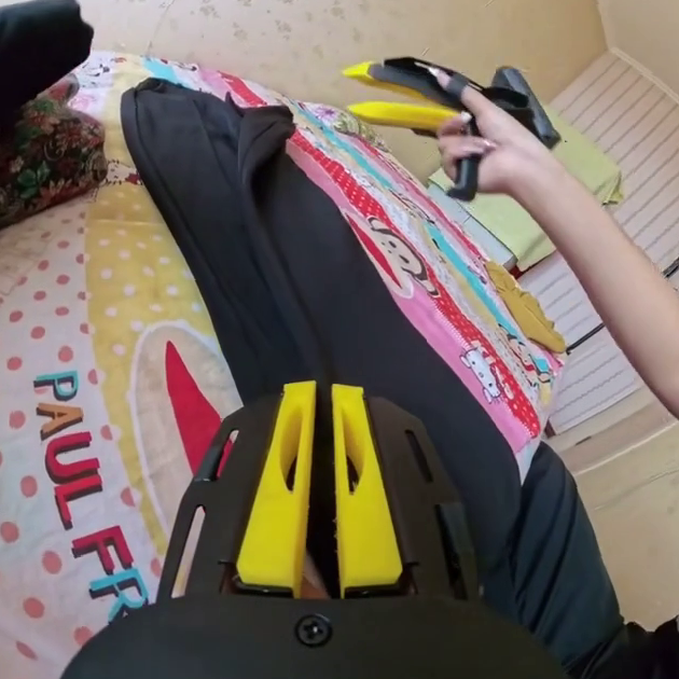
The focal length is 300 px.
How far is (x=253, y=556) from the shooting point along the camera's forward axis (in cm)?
5.5

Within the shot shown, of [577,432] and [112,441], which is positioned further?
[577,432]

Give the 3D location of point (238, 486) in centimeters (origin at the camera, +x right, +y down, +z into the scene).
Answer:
(-2.7, 3.9, 7.3)

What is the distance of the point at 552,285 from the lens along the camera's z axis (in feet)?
7.69

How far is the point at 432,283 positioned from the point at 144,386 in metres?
0.53

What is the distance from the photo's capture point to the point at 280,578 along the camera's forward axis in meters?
0.05

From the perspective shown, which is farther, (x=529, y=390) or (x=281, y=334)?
(x=529, y=390)

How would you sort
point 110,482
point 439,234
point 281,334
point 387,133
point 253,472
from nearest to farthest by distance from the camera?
point 253,472
point 110,482
point 281,334
point 439,234
point 387,133

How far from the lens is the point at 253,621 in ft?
0.12

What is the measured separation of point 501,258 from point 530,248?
246 mm

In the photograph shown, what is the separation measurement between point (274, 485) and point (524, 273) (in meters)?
3.01

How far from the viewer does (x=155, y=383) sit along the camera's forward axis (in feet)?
0.48

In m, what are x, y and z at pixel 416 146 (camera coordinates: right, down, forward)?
(0.574, -1.466, 2.034)

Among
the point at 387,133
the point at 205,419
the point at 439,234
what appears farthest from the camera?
the point at 387,133

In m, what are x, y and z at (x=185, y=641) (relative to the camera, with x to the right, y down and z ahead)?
(-0.028, 0.053, 0.032)

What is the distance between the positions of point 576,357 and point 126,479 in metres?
3.09

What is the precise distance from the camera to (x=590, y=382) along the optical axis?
7.208 feet

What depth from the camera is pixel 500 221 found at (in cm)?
209.2

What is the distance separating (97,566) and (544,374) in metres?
0.88

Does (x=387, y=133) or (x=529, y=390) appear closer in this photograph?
(x=529, y=390)

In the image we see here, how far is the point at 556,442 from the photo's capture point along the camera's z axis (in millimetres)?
2405

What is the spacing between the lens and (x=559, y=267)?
227.5cm

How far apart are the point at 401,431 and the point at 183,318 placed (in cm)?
16.1
